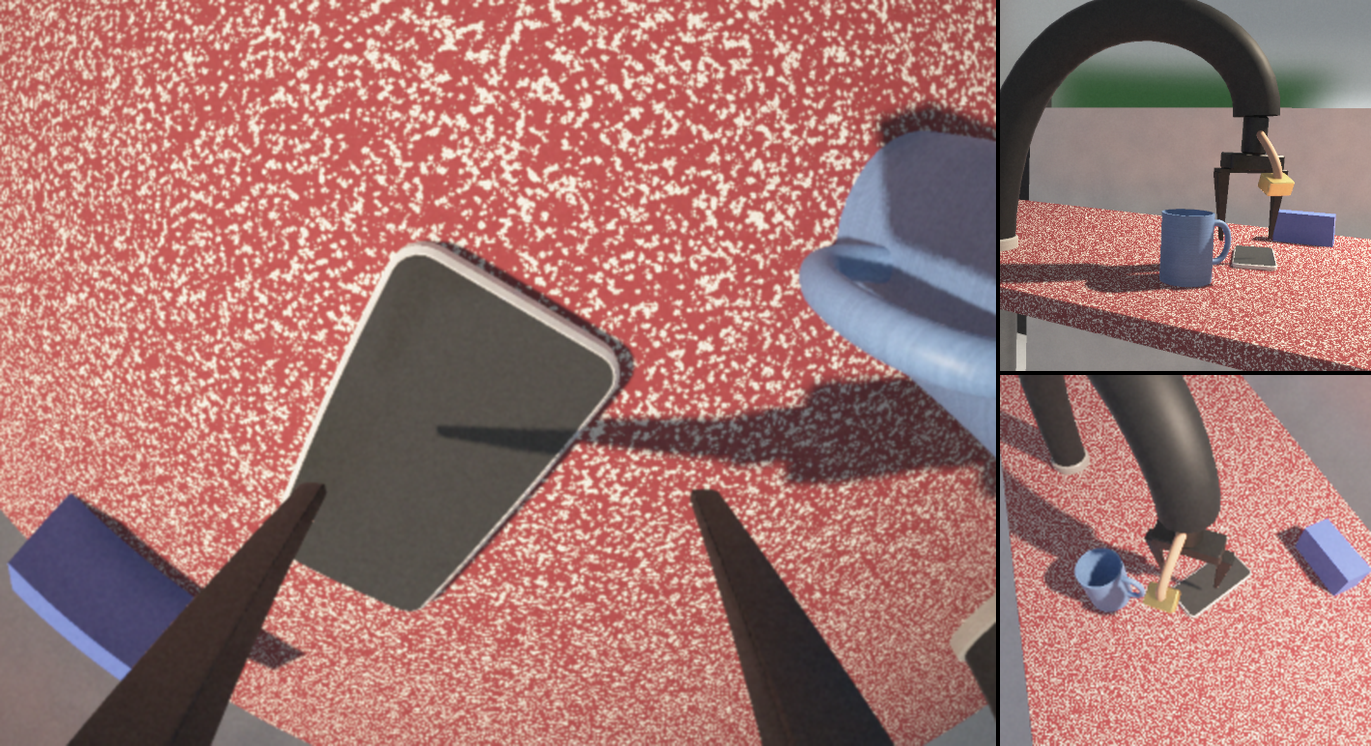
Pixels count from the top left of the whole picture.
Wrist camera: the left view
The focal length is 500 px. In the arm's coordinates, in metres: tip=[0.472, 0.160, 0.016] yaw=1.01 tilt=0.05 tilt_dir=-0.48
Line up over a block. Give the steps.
Block: at (96, 588)
Spot straight below the gripper: (509, 420)
Offset right in the image: about -0.232 m
Offset up in the image: about -0.110 m
Image right, in the arm's axes = (cos(yaw), sin(yaw)) = (cos(1.01), sin(1.01)) = (0.532, 0.847)
Image up, in the arm's axes = (-sin(yaw), cos(yaw)) = (-0.847, 0.532)
Move = offset right * image right + offset up * image up = -0.232 * (0.532, 0.847) + (-0.110) * (-0.847, 0.532) = (-0.030, -0.255) m
Target = tip + move = (0.472, 0.160) + (-0.030, -0.255) = (0.442, -0.095) m
Length of the move = sqrt((-0.030)^2 + (-0.255)^2) = 0.257 m
Lined up before moving (within 0.02 m)? 0.257 >= 0.02, so no
